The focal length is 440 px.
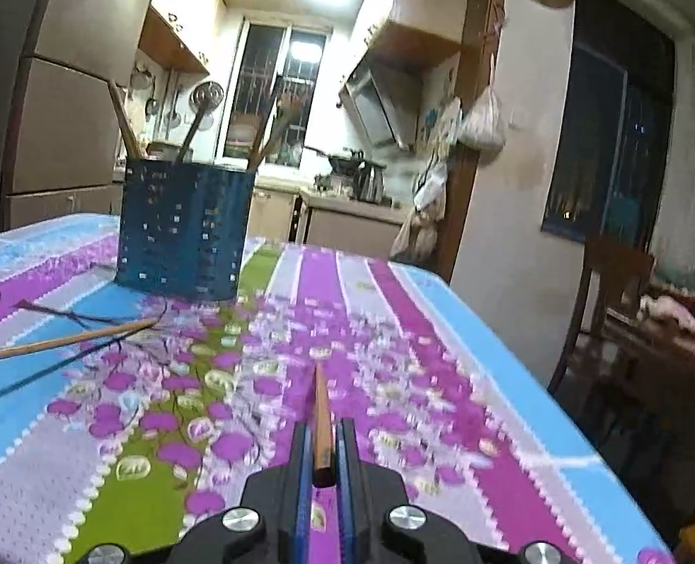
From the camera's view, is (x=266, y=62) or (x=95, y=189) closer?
(x=95, y=189)

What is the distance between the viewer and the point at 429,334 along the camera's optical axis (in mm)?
490

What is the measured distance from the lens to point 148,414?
0.229m

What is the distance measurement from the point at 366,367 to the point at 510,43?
170.3cm

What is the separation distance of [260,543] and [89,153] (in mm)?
1415

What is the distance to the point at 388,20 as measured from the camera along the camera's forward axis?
1728mm

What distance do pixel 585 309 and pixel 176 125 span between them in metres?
3.332

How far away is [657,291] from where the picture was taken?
67.17 inches

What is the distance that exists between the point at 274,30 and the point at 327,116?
0.973 meters

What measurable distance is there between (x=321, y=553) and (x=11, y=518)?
5.49 inches

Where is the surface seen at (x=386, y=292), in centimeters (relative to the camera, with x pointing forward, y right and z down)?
(64.1, 5.7, 1.6)

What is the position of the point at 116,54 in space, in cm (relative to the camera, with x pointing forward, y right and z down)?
(113.0, -73.0, -77.1)

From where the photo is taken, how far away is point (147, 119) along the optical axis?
301.1cm

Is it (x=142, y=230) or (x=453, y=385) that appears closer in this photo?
(x=453, y=385)

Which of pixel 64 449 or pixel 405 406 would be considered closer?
pixel 64 449

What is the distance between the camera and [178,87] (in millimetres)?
3286

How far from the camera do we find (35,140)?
85.4 cm

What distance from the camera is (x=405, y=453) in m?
0.251

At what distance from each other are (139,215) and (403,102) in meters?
2.311

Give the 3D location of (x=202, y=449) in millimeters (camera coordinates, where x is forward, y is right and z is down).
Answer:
(214, -79, 90)

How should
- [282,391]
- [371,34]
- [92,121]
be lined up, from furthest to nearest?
1. [371,34]
2. [92,121]
3. [282,391]

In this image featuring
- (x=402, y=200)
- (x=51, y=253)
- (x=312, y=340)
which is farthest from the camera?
(x=402, y=200)

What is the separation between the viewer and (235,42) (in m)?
3.343
